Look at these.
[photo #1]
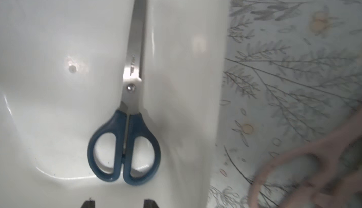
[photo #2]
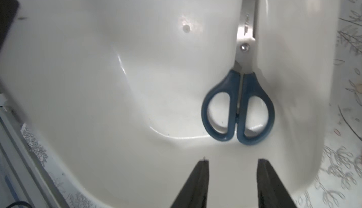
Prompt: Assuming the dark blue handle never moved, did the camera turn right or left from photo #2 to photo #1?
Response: right

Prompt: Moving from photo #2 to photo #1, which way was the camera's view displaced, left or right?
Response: right

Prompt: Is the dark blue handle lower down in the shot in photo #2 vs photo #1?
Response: no

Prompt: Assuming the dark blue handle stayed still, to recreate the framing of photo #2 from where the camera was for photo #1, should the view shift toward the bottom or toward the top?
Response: toward the bottom

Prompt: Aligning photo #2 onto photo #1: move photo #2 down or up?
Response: down

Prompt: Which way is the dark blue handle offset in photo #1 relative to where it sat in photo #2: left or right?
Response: left

